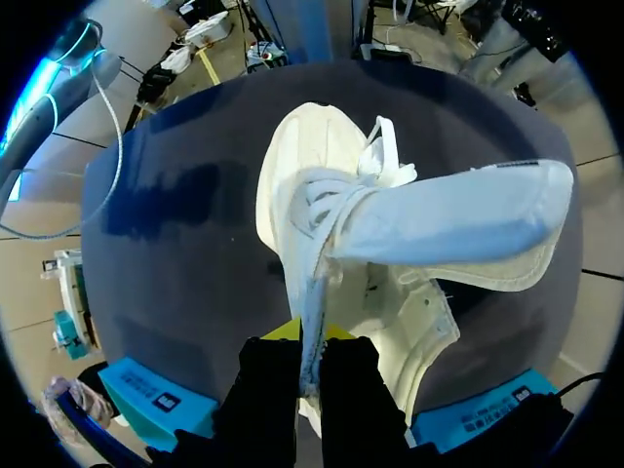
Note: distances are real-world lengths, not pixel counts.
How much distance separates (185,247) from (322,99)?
0.32 metres

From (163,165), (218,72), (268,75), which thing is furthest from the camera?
(218,72)

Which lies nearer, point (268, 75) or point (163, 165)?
point (268, 75)

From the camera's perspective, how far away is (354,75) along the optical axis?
25.3cm

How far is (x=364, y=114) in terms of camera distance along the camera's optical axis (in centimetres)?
25.4

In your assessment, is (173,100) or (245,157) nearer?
(245,157)

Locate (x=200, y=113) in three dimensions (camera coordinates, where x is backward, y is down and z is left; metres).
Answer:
(-0.294, -0.235, 0.206)

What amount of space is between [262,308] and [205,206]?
181 mm

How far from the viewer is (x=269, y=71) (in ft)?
0.90

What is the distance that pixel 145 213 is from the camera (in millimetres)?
318

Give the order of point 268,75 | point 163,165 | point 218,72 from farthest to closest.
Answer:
point 218,72 → point 163,165 → point 268,75

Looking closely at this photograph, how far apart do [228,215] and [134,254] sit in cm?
27.6

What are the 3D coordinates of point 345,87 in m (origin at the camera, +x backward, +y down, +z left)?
(-0.256, -0.237, -0.055)

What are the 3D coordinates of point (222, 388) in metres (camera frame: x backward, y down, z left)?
(-0.302, 0.297, 0.173)

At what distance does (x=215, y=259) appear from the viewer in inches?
11.51

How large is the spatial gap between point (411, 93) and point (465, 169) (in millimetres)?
147

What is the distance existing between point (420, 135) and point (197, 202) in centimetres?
36.0

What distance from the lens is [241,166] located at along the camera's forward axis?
28.3 centimetres

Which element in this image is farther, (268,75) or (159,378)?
(159,378)

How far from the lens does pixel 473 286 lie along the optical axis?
23.5 centimetres

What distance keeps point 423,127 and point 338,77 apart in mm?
156

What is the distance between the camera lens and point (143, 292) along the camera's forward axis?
12.81 inches

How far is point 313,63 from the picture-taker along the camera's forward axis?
26.2cm
